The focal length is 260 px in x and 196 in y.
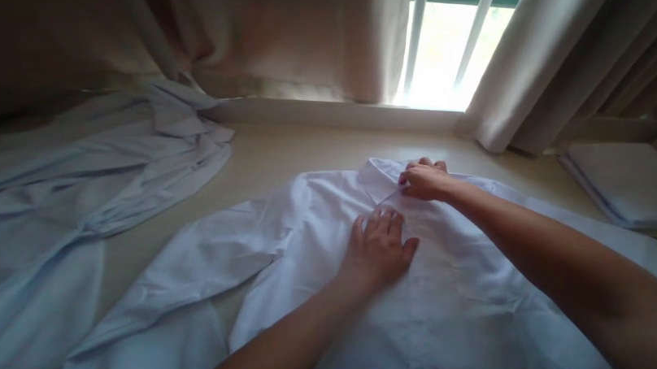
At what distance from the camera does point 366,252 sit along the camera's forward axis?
391 mm

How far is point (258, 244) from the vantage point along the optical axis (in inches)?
18.45

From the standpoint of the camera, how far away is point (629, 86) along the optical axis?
1.270 ft

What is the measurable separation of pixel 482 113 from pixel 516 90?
0.111 meters

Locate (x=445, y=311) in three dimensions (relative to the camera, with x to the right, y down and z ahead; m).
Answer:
(0.160, 0.229, 0.359)

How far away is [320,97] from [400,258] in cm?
54.5

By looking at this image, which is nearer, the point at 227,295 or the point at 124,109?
the point at 227,295

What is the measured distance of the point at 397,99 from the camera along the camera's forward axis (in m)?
0.654

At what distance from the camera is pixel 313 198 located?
20.62 inches

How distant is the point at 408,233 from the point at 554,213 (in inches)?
11.99

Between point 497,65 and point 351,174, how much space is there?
1.382 ft

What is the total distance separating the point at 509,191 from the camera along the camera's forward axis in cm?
47.8

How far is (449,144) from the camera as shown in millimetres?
698

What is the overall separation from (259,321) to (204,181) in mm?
343

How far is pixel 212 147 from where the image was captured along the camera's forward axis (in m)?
0.646

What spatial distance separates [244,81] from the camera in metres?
0.650

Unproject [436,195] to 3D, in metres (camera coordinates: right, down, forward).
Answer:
(0.161, 0.024, 0.368)

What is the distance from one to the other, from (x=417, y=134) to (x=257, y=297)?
2.190 feet

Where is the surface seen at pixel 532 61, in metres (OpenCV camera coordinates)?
(0.352, -0.284, 0.348)
